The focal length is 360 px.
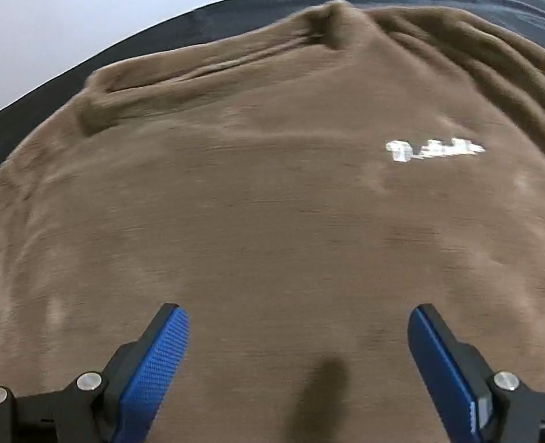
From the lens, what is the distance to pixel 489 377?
6.8 centimetres

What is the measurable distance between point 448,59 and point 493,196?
0.494ft

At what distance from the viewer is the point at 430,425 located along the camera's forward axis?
12.9 centimetres

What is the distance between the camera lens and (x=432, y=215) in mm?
187

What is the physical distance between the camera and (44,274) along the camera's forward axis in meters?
0.20

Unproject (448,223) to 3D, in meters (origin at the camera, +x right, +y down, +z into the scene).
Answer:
(0.099, 0.002, 0.183)

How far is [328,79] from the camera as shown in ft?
0.83

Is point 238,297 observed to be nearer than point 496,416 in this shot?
No

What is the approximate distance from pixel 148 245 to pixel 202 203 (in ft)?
0.14

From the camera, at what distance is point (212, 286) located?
7.33 inches

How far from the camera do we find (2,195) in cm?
24.2

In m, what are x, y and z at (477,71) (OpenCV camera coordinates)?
(0.174, -0.128, 0.246)

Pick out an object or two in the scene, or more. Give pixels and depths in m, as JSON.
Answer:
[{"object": "brown fleece sweatshirt", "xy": [293, 225], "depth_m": 0.197}]

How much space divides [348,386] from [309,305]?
0.04m

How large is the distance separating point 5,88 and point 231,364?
5.801 ft

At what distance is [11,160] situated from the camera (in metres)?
0.26

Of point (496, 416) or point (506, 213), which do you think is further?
point (506, 213)

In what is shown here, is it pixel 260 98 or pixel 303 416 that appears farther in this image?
pixel 260 98
